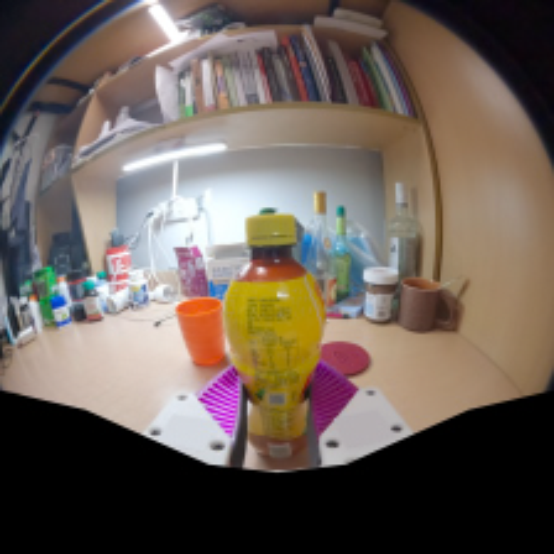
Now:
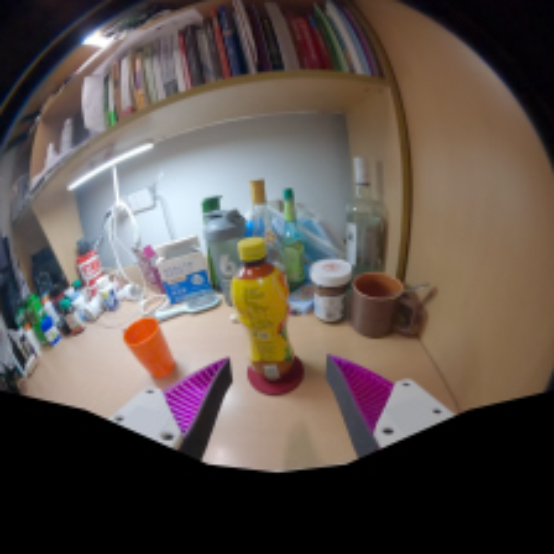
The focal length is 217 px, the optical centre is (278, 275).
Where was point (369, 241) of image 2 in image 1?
[409, 252]
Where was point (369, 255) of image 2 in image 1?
[408, 266]
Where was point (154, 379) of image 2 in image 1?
[196, 368]
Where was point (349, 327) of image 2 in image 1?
[397, 326]
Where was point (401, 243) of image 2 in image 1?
[436, 251]
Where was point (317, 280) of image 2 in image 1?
[370, 279]
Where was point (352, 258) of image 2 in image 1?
[395, 267]
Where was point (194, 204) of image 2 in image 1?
[238, 220]
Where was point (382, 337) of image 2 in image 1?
[426, 332]
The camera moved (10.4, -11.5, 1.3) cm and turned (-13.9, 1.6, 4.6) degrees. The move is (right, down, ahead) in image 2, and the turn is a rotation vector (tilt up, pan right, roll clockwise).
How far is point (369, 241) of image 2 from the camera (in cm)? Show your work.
In image 1: (409, 252)
Lens distortion: too large to triangulate
Estimated depth ≈ 41.7 cm
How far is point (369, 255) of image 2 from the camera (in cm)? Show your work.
In image 1: (408, 266)
Lens distortion: too large to triangulate
Estimated depth ≈ 43.2 cm
